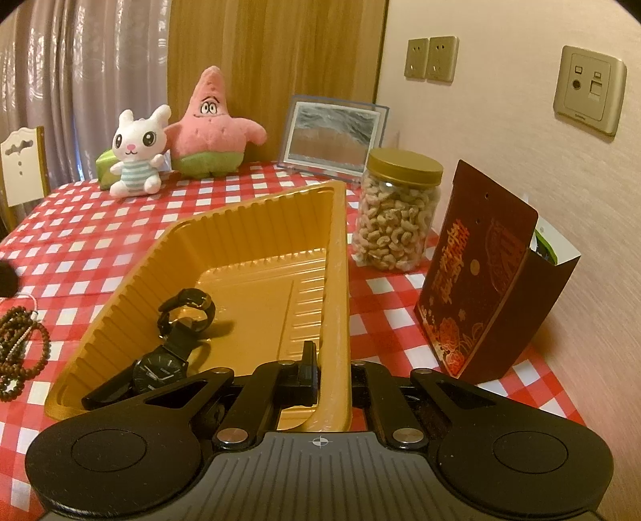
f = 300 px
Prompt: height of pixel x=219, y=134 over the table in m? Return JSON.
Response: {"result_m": 0.100}

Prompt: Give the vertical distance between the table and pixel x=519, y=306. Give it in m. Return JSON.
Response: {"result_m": 0.101}

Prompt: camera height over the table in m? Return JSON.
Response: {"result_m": 0.216}

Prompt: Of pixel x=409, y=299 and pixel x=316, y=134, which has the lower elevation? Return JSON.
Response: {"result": "pixel x=409, y=299"}

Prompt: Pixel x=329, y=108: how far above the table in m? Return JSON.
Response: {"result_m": 0.148}

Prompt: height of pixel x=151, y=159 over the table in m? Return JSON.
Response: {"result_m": 0.073}

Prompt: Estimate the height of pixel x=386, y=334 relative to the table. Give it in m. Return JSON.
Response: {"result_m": 0.000}

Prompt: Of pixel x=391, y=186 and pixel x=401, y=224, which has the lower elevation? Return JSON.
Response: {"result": "pixel x=401, y=224"}

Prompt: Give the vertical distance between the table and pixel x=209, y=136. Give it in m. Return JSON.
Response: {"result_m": 0.098}

